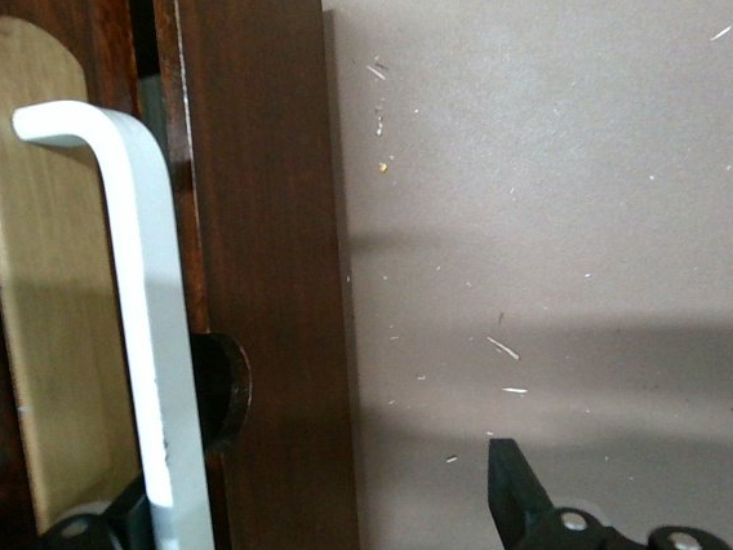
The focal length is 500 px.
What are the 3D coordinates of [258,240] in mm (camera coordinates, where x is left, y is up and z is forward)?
(39, 12, 183)

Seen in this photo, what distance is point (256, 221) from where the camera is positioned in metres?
0.181

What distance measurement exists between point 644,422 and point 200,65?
223 millimetres

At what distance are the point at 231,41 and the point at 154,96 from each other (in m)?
0.038

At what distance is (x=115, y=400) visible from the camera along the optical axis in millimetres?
131

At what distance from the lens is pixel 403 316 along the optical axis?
25.1cm

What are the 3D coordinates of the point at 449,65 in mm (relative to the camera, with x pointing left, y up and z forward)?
(-37, 94, 228)

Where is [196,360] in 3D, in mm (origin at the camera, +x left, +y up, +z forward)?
(54, -27, 156)

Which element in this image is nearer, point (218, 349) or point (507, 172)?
point (218, 349)

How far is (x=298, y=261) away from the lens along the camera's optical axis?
0.686 feet

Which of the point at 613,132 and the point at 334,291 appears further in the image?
the point at 334,291

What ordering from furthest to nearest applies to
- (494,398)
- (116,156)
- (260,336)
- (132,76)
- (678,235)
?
(494,398) → (678,235) → (260,336) → (132,76) → (116,156)

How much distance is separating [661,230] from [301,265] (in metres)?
0.148

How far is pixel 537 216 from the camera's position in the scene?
0.221 meters

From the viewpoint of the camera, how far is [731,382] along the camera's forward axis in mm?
201

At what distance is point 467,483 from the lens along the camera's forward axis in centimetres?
24.8

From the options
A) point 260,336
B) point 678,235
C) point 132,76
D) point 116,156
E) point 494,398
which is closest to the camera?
point 116,156

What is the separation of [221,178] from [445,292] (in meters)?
0.122

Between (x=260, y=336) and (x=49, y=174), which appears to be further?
(x=260, y=336)

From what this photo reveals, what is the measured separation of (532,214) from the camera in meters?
0.222

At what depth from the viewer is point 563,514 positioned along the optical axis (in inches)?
4.23

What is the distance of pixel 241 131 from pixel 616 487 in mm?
219

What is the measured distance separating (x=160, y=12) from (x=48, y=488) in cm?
13.3
